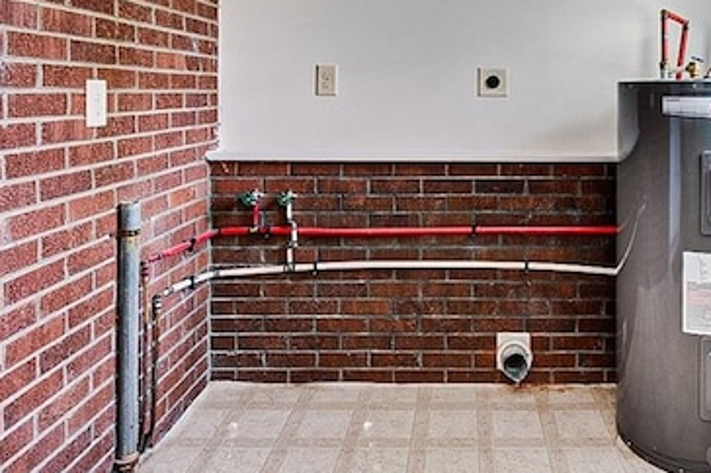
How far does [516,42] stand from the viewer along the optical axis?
2.97m

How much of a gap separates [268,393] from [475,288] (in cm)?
91

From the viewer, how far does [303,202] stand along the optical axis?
3.08 metres

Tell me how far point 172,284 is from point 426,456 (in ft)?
3.41

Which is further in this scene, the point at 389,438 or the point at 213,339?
the point at 213,339

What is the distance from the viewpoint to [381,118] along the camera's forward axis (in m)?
3.05

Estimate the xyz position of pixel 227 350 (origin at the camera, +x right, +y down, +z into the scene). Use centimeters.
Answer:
(-51, 45, 320)

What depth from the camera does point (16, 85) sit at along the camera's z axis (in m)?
1.77

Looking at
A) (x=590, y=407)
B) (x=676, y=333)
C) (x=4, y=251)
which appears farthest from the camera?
(x=590, y=407)

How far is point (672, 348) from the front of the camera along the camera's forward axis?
2.39 metres

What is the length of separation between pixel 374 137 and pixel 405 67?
0.31 meters

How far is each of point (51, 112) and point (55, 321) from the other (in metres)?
0.52

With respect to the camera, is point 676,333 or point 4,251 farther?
point 676,333

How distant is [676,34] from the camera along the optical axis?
2.91 metres

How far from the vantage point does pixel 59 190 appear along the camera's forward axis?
77.6 inches

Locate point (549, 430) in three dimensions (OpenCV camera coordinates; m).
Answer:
(0.68, 0.67, 2.71)

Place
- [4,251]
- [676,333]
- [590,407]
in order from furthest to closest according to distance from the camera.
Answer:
[590,407] → [676,333] → [4,251]

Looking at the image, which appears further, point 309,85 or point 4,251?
point 309,85

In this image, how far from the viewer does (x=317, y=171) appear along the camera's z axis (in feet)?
10.0

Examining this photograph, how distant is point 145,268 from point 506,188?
137 centimetres

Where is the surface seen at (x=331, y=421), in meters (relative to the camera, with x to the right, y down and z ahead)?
(-0.08, 0.65, 2.83)

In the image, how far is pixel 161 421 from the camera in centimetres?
272

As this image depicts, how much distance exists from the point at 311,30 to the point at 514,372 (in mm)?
1567
